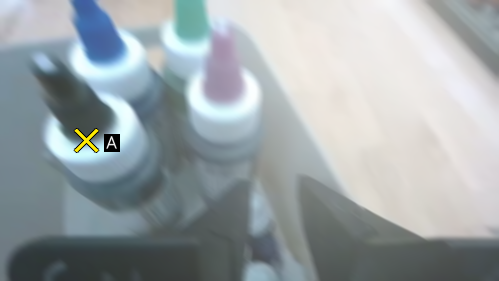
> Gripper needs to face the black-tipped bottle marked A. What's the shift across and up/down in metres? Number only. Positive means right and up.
[-0.061, +0.029]
